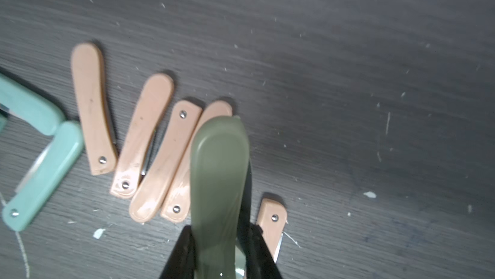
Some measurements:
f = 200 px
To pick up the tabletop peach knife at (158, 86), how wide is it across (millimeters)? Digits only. 19
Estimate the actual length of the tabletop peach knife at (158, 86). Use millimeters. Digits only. 98
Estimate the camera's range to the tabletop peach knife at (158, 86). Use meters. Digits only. 0.155
